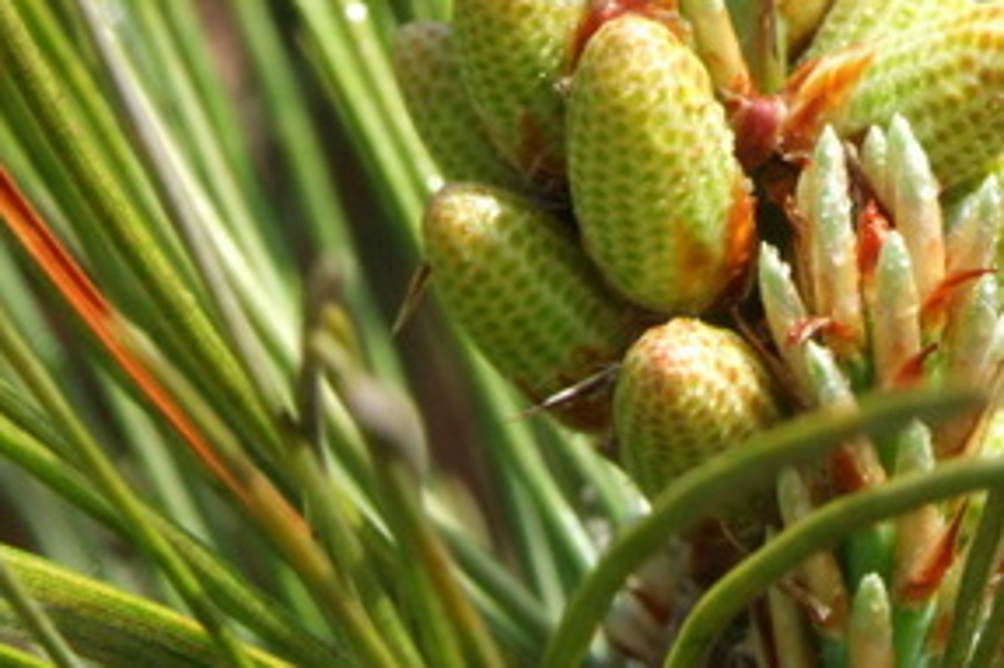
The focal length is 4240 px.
how long is the yellow-green pollen cone near 655,169
roughly 0.6 inches
How wide should I open the fingers to get around the yellow-green pollen cone near 655,169?
roughly 0.3 inches
